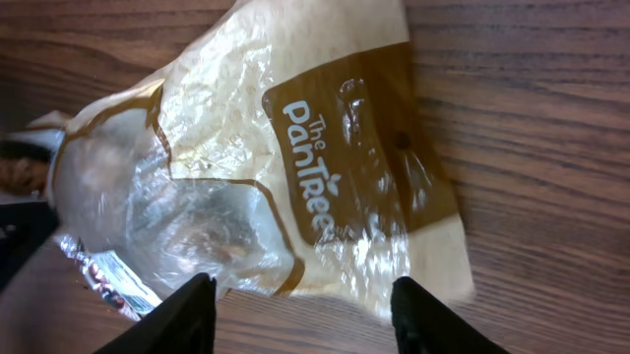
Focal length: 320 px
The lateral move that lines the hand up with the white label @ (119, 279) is 9.9 centimeters to the left.
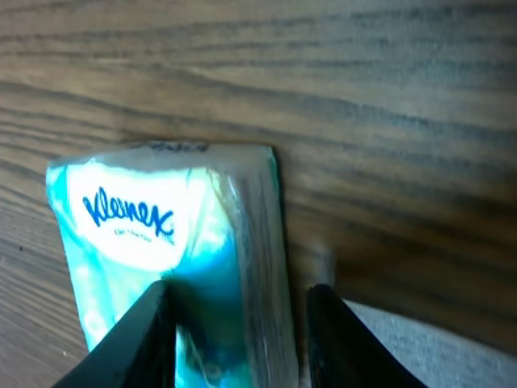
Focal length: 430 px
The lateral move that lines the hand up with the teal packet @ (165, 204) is 1.8 centimeters to the left.
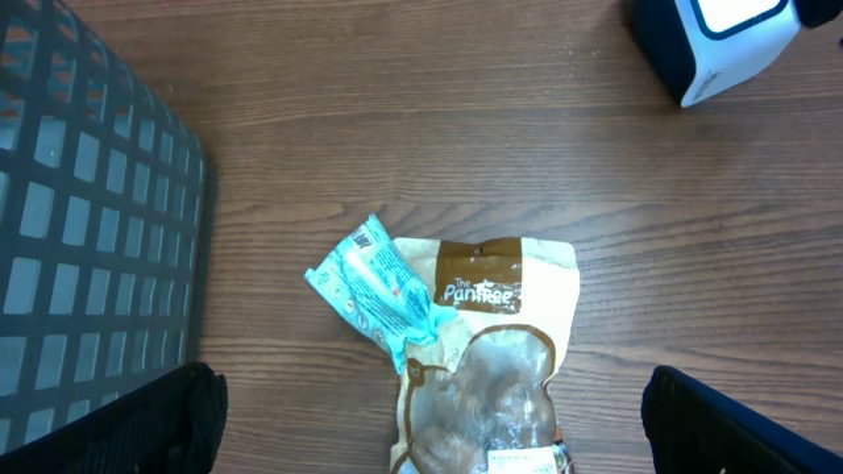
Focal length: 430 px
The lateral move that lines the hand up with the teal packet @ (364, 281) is 4.5 centimeters to the left.
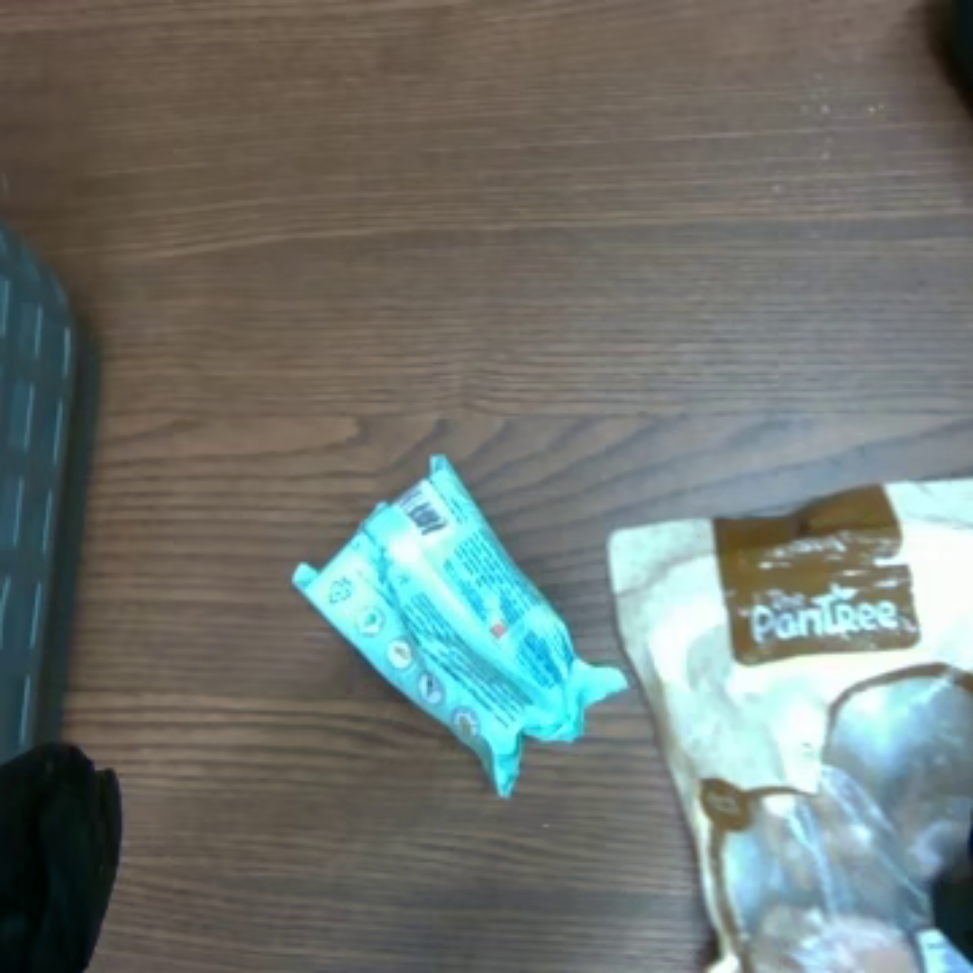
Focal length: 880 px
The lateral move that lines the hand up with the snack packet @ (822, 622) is 11.2 centimeters to the right.
